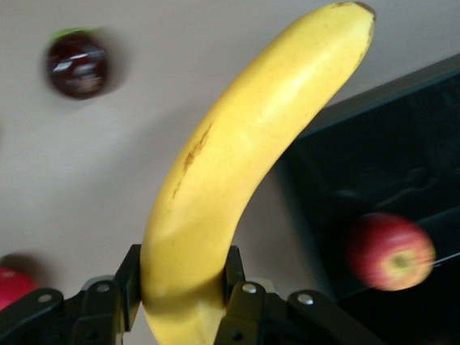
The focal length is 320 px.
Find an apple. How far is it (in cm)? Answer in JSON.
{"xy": [389, 250], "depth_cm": 28.9}
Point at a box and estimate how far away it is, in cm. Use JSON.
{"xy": [403, 143], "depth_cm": 34.0}
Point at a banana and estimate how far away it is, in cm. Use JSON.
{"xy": [258, 159], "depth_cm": 12.2}
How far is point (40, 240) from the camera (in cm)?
35.4
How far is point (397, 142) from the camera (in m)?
0.34
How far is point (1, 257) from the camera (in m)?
0.36
